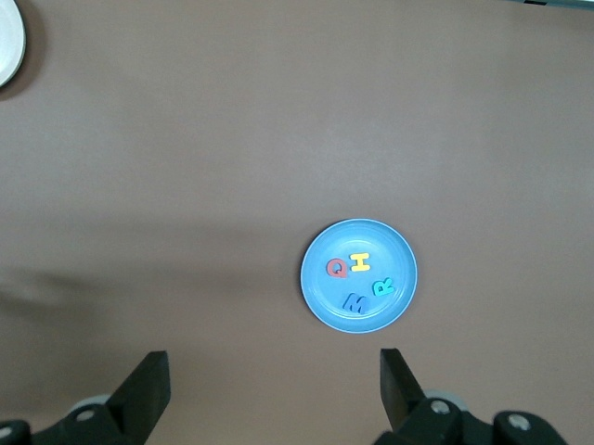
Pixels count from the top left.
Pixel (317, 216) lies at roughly 24 in from the camera.
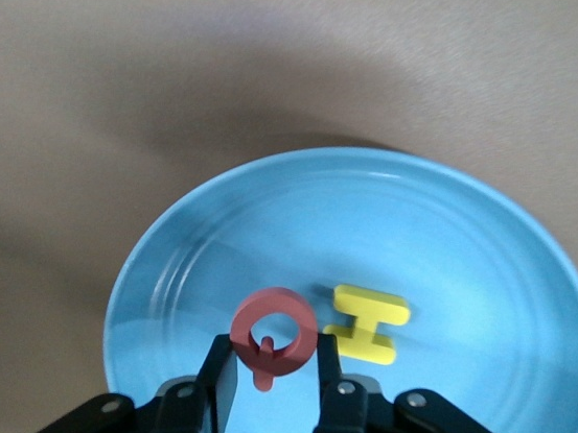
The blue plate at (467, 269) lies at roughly 6 in from the camera.
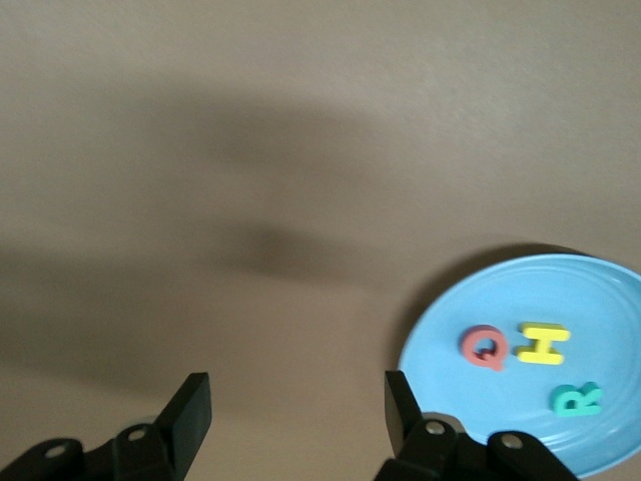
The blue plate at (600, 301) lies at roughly 11 in from the camera.
